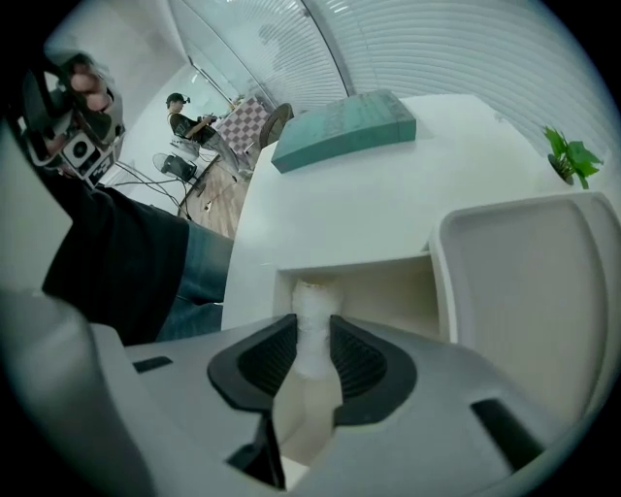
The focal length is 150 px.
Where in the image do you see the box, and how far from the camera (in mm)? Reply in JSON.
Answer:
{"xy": [388, 282], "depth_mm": 139}

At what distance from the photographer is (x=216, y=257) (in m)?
0.32

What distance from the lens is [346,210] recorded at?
0.620 feet

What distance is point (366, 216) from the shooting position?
0.17 m

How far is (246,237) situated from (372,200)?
224 mm

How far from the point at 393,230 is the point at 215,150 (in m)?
2.56

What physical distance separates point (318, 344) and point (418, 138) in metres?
0.31

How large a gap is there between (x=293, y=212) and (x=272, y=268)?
0.310ft

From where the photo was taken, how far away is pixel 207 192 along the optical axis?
10.586 feet

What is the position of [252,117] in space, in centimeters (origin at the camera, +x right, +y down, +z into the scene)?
(-74.1, -159.7, 139.5)

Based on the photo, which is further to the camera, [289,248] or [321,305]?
[289,248]

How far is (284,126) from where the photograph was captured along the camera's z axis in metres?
0.29

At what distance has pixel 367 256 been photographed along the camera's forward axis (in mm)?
159

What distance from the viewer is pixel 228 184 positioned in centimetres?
279.0

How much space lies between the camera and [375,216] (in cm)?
16.9

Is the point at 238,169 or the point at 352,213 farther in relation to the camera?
the point at 238,169

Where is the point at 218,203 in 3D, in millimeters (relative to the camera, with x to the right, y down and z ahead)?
(-1953, -903, 2688)

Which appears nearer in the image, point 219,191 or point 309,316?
point 309,316
